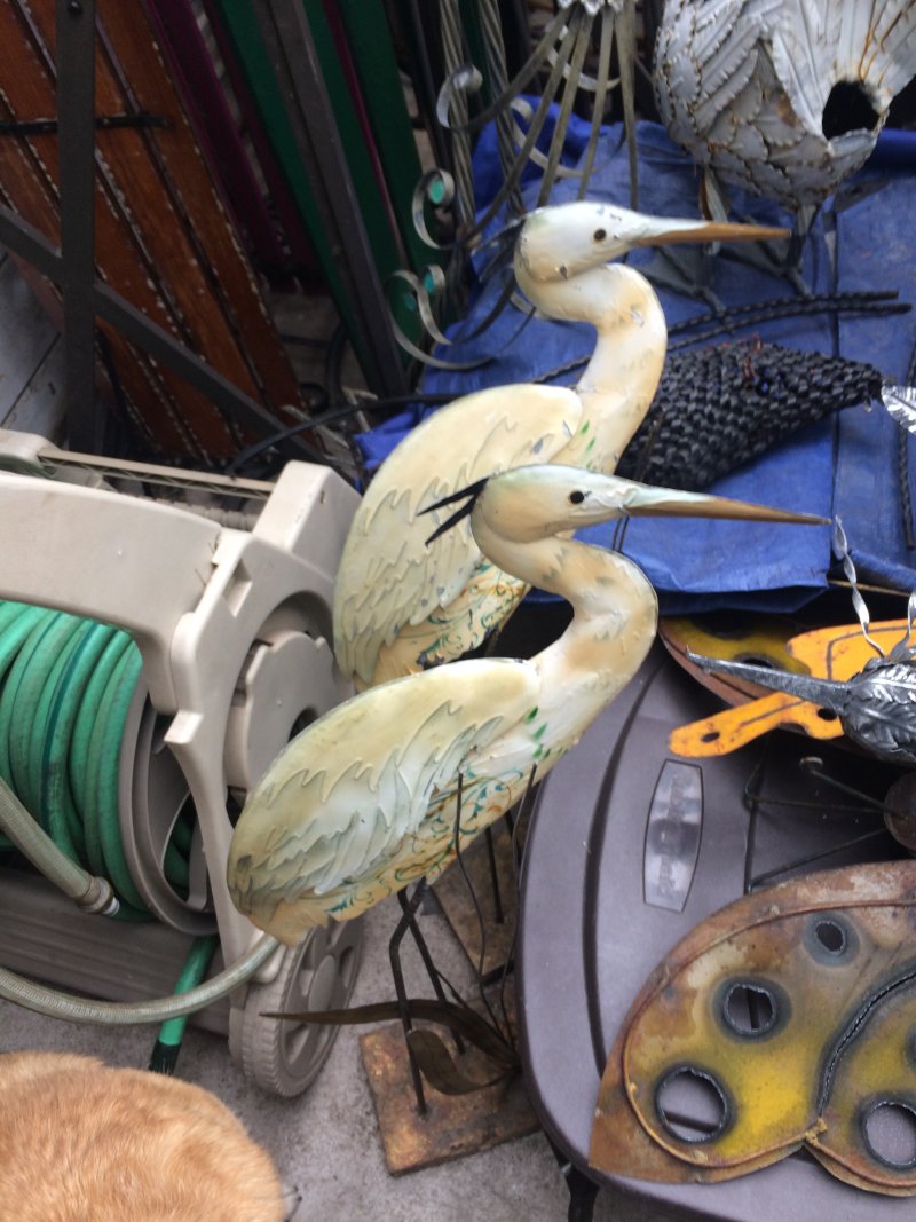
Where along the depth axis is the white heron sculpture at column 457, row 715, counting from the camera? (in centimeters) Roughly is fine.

approximately 97 cm

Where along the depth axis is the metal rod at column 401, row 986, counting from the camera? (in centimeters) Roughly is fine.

approximately 113 cm

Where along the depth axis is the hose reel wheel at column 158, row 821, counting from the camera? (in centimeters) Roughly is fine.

approximately 122 cm

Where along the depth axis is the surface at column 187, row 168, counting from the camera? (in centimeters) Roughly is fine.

approximately 157 cm

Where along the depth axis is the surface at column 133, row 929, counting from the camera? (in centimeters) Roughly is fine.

approximately 132 cm

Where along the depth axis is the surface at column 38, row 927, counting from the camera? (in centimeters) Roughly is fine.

approximately 134 cm

